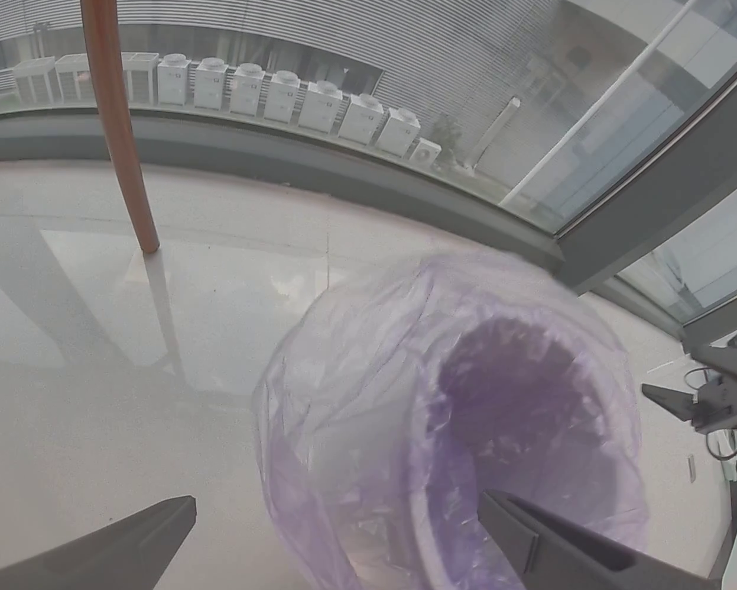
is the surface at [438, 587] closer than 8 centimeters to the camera nope
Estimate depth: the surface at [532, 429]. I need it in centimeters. 25.2 centimeters
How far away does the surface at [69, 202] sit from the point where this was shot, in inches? 13.1 inches
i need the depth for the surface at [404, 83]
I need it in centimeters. 47.6 centimeters
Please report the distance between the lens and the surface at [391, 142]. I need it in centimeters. 56.5 centimeters
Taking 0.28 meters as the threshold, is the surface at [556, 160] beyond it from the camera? yep
